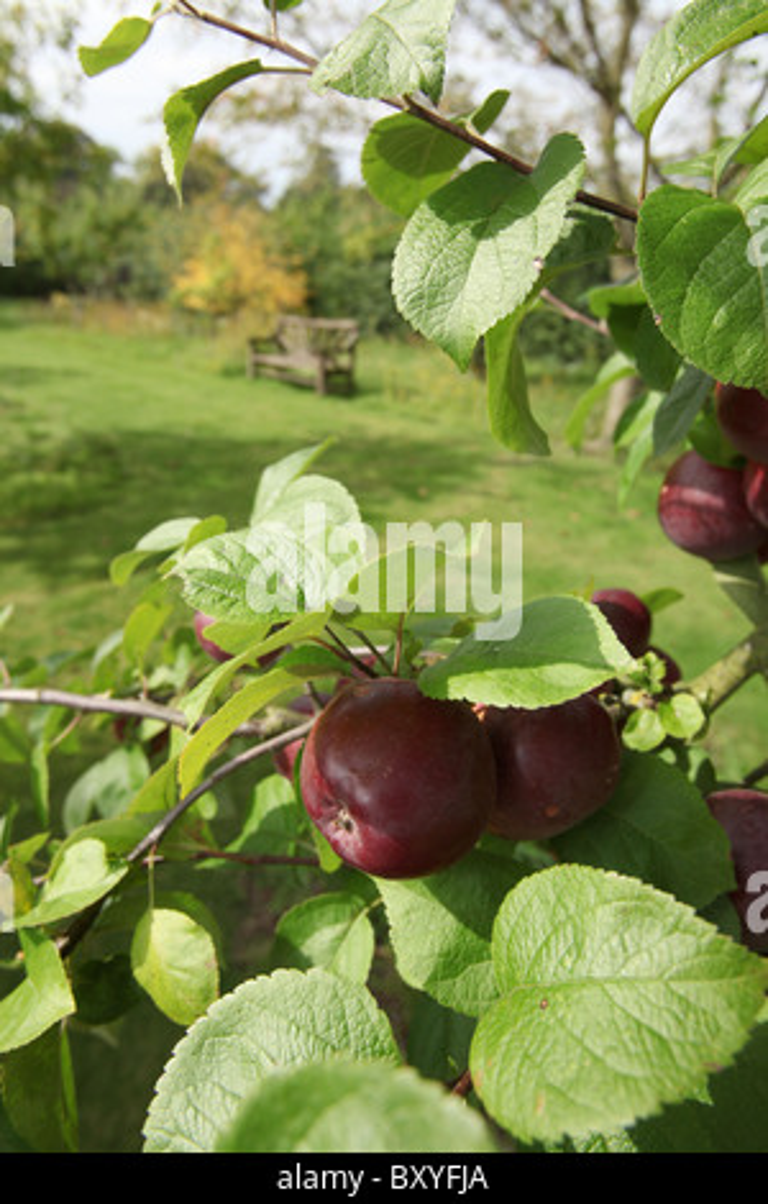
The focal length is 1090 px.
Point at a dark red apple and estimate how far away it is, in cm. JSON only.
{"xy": [398, 777], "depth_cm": 37.9}
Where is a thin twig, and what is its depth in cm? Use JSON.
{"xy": [167, 826], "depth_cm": 45.8}
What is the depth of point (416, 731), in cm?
38.4
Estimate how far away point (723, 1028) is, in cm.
29.7
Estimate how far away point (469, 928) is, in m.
0.404
